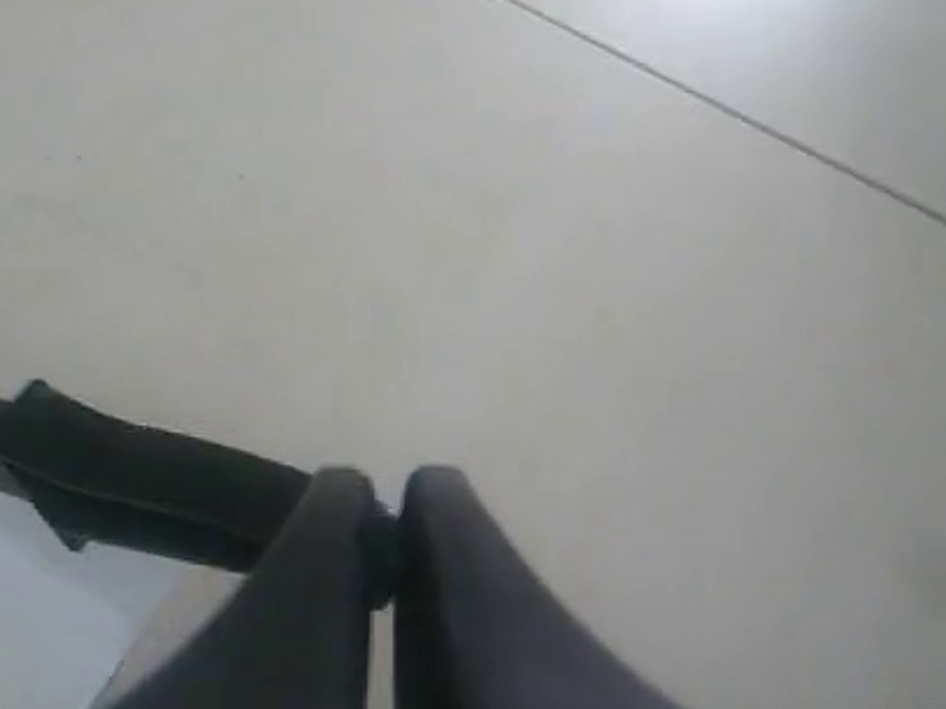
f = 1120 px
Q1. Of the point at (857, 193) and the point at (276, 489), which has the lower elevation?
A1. The point at (857, 193)

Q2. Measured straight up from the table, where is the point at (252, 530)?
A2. About 6.9 in

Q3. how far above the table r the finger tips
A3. About 11.4 in

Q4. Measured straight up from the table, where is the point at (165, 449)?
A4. About 6.6 in

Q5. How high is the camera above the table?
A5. About 15.9 in

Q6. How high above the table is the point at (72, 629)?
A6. About 1.4 in

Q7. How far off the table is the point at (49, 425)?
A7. About 6.2 in

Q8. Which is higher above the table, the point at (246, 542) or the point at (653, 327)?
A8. The point at (246, 542)

